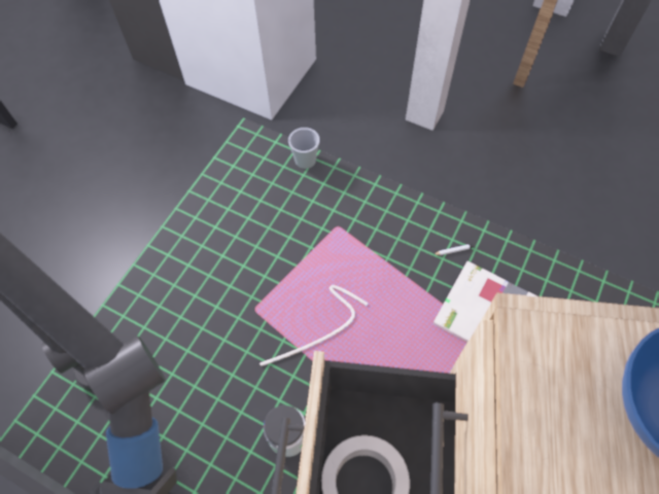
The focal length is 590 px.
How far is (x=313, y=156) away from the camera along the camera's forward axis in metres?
1.390

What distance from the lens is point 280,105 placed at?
2.661 m

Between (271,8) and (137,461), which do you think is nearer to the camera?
(137,461)

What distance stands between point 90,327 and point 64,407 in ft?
1.888

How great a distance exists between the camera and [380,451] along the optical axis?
0.757 m

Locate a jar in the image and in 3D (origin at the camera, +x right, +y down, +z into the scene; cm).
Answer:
(275, 425), at (-9.5, 31.3, 103.6)

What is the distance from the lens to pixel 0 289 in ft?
2.254

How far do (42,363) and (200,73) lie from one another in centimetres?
136.2

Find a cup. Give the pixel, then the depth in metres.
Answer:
(304, 143), 1.422 metres

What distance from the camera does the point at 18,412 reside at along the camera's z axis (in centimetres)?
204.8

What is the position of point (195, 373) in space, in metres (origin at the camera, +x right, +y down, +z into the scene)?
(-0.271, 0.254, 1.194)

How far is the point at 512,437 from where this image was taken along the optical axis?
51.2 centimetres

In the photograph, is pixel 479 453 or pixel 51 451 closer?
pixel 479 453

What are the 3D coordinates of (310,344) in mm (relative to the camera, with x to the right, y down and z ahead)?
(-39, 199, 1212)

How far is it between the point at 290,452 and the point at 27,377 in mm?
1442

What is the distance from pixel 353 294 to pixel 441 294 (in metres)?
0.188

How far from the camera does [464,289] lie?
1.257 metres

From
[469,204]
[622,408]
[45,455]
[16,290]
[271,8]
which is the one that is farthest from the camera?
[469,204]

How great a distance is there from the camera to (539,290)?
1269 millimetres
